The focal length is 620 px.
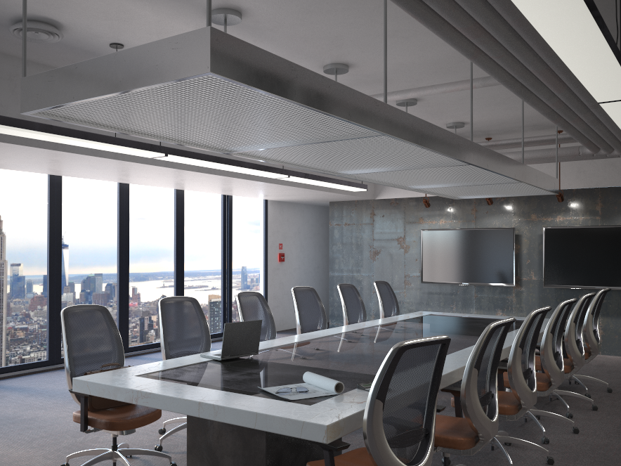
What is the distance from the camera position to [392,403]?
2965 millimetres

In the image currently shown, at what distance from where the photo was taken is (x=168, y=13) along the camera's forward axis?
4.70 meters

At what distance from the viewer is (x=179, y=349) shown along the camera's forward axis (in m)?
5.17

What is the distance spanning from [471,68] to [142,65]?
3.37 meters

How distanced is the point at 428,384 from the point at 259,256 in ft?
28.9

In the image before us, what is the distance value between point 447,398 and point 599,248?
14.1 feet

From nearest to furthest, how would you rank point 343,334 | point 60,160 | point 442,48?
point 442,48 → point 343,334 → point 60,160

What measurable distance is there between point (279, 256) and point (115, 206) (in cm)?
400

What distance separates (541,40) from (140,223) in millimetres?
7000

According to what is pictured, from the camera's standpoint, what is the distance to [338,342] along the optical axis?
5.53 metres

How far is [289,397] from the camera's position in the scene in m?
3.42

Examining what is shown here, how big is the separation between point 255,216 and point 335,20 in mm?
7066

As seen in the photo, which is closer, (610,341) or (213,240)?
(610,341)

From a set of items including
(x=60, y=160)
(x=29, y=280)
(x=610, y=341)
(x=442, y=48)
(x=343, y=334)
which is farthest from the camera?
(x=610, y=341)

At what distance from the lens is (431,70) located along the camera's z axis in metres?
6.24

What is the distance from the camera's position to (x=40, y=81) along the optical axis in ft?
10.6

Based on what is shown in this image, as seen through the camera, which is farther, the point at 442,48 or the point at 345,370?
the point at 442,48

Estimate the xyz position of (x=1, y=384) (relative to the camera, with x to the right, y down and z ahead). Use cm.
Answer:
(-361, 177, 715)

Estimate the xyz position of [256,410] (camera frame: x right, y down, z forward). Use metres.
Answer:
(-0.28, 0.90, 3.14)

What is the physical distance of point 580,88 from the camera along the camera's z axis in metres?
4.85

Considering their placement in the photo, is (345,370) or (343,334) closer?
(345,370)

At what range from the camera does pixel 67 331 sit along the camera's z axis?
4.25 meters

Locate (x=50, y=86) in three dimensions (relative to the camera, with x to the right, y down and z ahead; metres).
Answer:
(-1.33, -0.75, 3.18)
